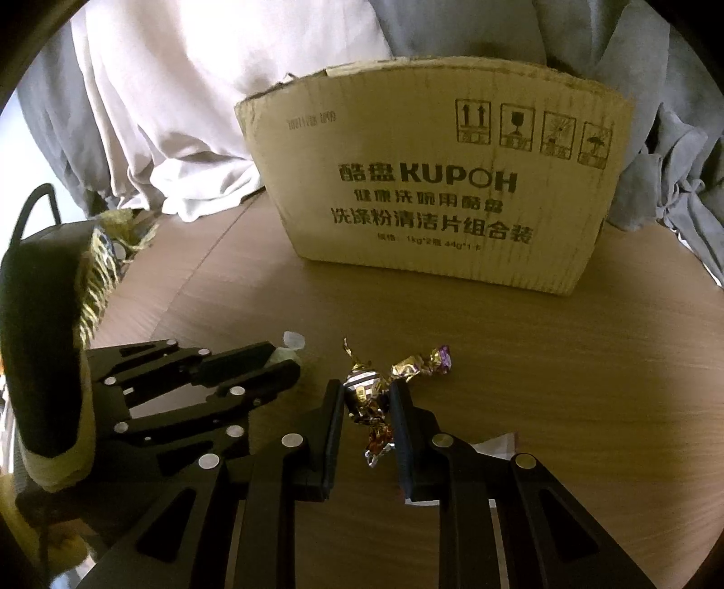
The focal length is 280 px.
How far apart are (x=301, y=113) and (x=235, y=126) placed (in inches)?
11.69

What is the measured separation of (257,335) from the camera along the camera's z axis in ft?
0.69

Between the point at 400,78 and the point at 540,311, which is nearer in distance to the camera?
the point at 400,78

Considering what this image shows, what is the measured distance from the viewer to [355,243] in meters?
0.20

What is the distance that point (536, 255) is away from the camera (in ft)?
0.50

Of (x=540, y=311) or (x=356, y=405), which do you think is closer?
(x=356, y=405)

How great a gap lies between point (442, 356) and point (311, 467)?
4.14 inches

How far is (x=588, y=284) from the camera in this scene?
0.573ft

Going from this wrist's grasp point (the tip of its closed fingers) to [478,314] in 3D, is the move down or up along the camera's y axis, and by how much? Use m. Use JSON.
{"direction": "up", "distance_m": 0.033}

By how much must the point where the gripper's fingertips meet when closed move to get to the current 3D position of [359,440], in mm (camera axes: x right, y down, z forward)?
(-5, 39, 22)

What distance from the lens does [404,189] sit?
150 millimetres

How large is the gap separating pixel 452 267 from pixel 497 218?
5.5cm

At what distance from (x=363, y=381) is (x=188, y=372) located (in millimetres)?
96

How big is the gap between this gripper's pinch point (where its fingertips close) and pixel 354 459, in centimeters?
5.2

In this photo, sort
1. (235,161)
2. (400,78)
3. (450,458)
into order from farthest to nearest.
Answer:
(235,161), (400,78), (450,458)

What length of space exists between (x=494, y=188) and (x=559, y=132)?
4.9cm

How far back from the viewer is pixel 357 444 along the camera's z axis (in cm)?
14.9

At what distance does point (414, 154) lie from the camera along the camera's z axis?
0.421 feet

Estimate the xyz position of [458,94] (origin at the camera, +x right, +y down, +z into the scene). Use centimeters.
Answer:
(4.2, -9.7, 9.3)

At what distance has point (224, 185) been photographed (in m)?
0.38

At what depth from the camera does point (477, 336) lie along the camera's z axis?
0.17 metres

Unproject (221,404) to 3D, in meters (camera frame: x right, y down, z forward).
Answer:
(-0.064, 0.042, 0.106)

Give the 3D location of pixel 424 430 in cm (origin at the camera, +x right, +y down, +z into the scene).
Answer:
(1.9, 3.8, 8.2)

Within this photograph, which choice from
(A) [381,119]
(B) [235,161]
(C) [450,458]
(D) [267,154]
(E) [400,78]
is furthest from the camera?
(B) [235,161]

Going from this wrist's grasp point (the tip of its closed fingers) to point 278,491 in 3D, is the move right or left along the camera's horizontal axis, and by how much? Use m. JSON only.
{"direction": "left", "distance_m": 0.023}

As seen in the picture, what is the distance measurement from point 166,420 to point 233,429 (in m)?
0.03

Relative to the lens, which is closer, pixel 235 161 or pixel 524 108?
pixel 524 108
